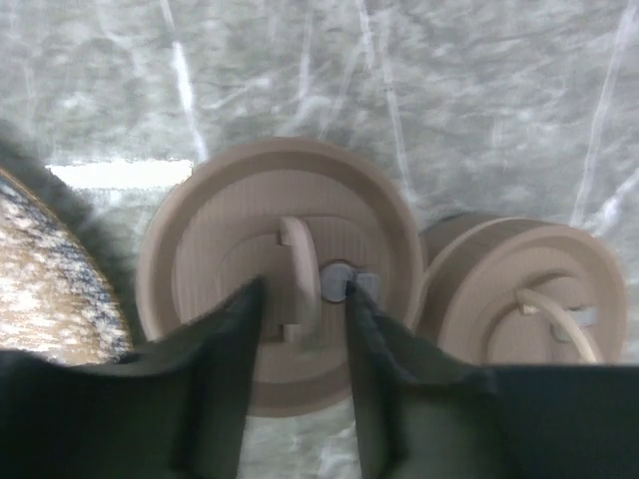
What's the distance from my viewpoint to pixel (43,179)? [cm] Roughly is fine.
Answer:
Around 18 cm.
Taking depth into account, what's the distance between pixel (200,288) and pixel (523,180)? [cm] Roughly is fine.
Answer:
They're about 21 cm apart.
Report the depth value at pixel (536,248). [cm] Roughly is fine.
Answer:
Roughly 19 cm from the viewpoint.
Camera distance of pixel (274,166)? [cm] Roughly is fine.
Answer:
It's roughly 15 cm from the lens.
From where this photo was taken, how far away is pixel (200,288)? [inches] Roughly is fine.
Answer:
Roughly 6 in.
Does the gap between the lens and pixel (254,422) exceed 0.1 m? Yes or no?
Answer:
Yes.
